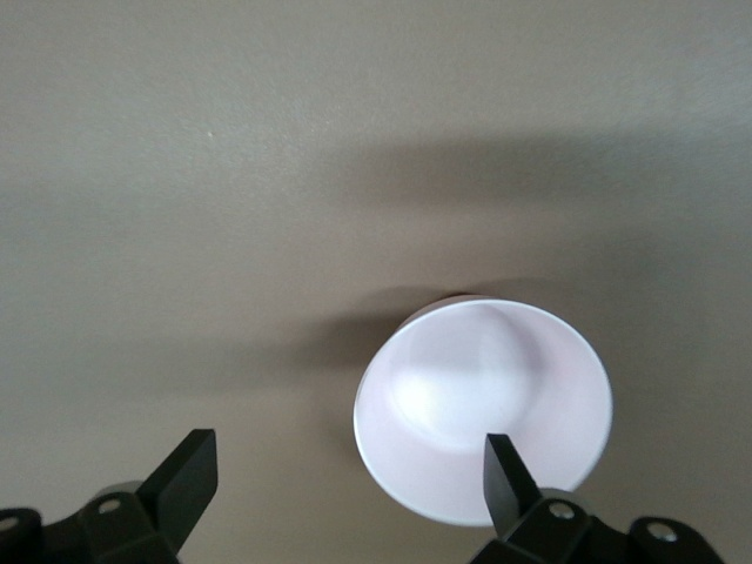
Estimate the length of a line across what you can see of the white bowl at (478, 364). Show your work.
Physical size ≈ 12.0 cm
Edges: (361, 457), (597, 356)
Apparent size = √((597 − 361)² + (457 − 356)²) = 257 px
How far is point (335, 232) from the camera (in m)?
0.233
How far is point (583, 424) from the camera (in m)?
0.221
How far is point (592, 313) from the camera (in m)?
0.241
